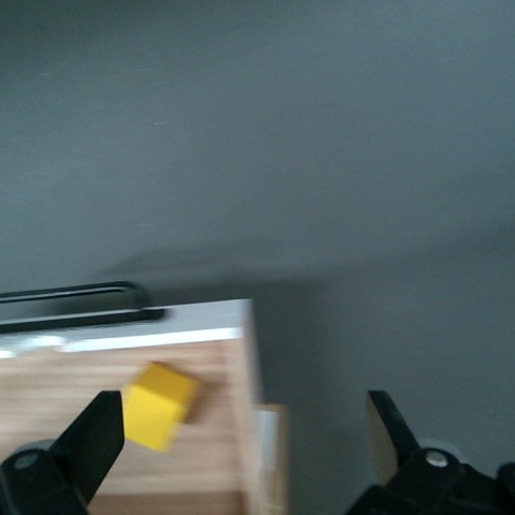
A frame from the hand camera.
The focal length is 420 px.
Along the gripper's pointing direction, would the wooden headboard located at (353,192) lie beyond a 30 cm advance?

There isn't a wooden headboard in this view.

The block located at (159,403) within 40 cm of the fingers' ends?

yes

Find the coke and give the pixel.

I can't see the coke here.

